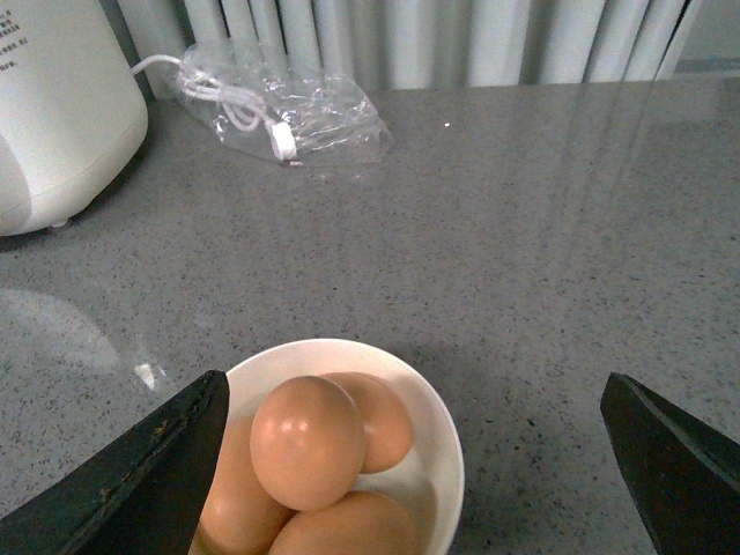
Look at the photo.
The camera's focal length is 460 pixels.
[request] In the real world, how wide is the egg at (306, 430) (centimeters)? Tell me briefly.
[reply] 4.0 centimeters wide.
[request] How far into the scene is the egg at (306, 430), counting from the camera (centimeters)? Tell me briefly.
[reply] About 15.4 centimeters from the camera.
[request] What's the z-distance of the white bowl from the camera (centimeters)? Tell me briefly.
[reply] Close to 19.8 centimeters.
